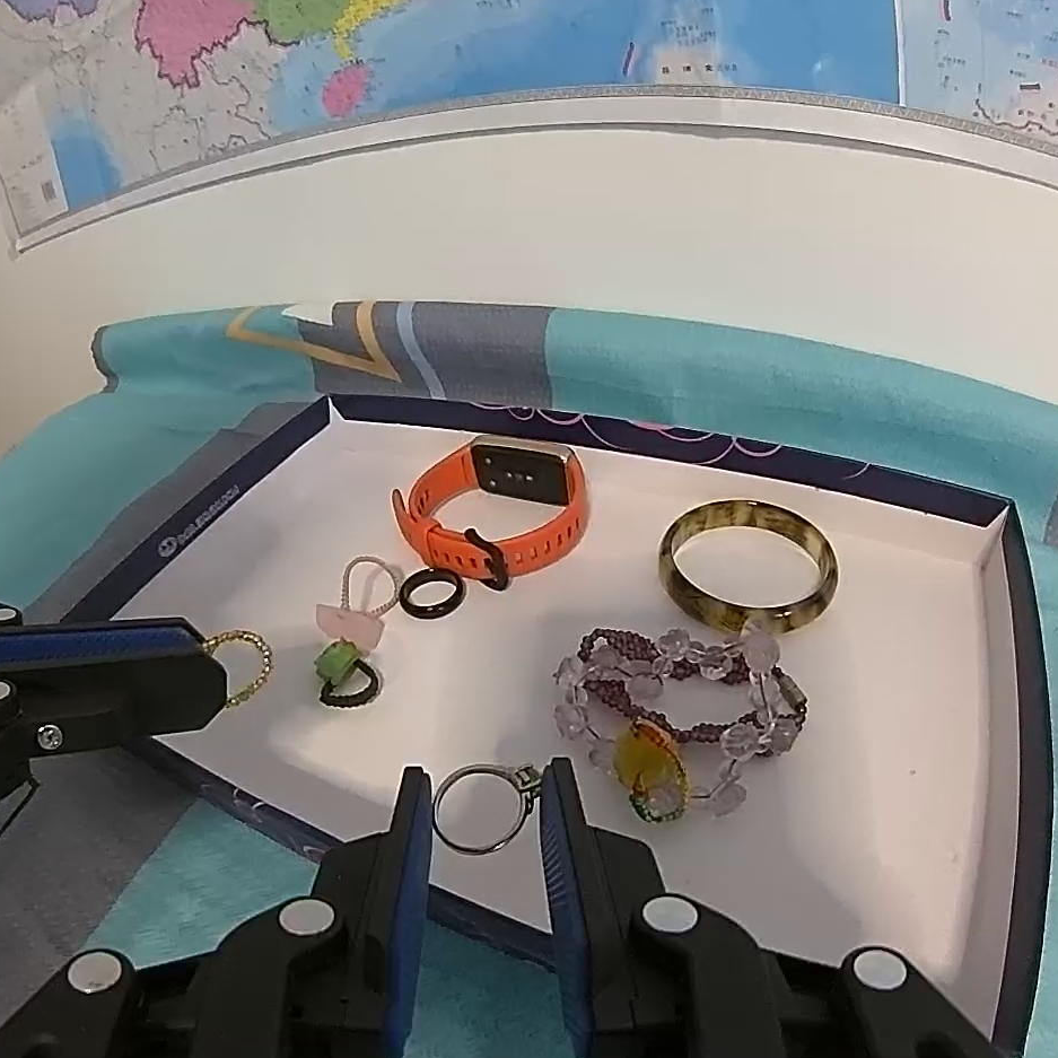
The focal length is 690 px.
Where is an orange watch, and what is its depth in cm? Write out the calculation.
Pixel: (497, 465)
Endpoints: (420, 557), (580, 461)
Size in pixels = sqrt((580 - 420)^2 + (557 - 461)^2) = 187 px
Actual size ≈ 6.8 cm
Distance = focal length * actual size / size in pixels = 690 * 6.8 / 187 = 25.1 cm
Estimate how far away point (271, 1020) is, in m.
0.061
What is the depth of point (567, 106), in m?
0.251
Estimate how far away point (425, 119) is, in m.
0.286
